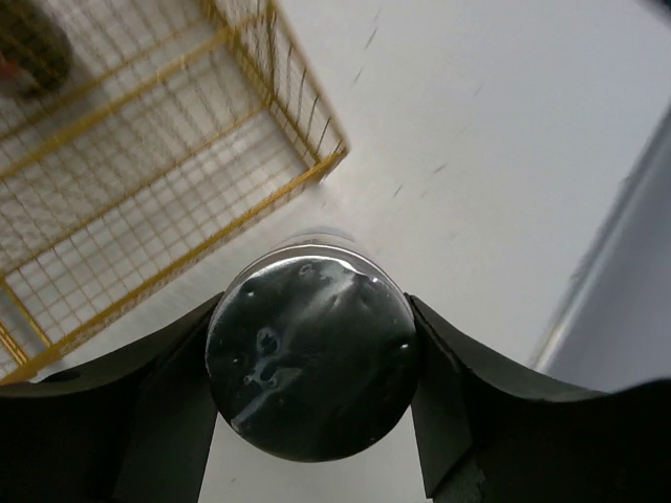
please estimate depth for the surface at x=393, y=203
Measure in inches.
14.7

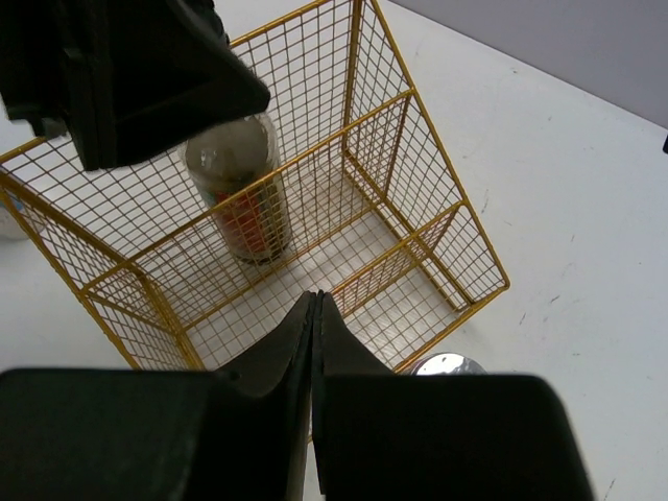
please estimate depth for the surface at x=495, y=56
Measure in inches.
21.7

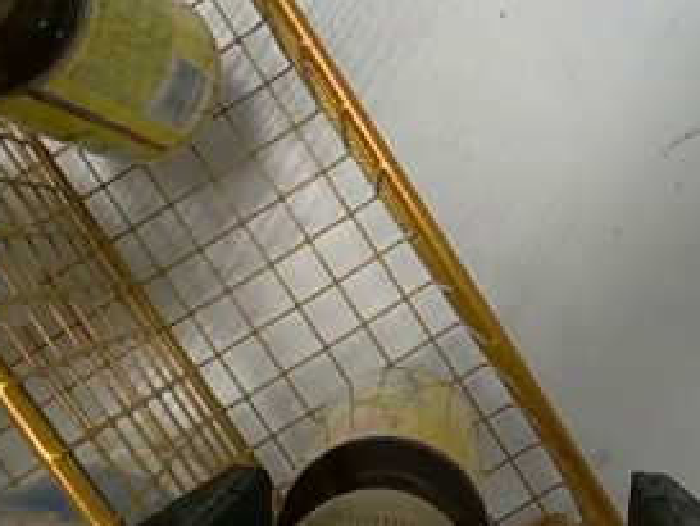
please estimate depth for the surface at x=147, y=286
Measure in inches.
12.1

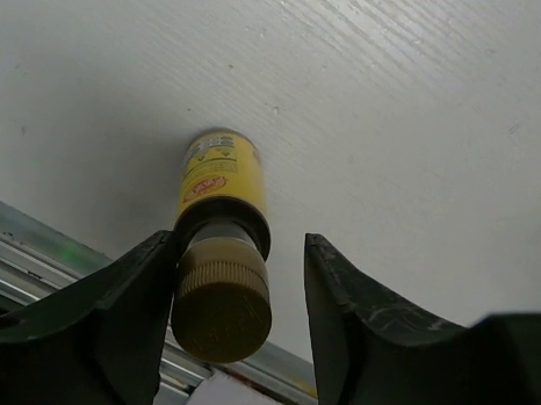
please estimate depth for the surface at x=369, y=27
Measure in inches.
9.6

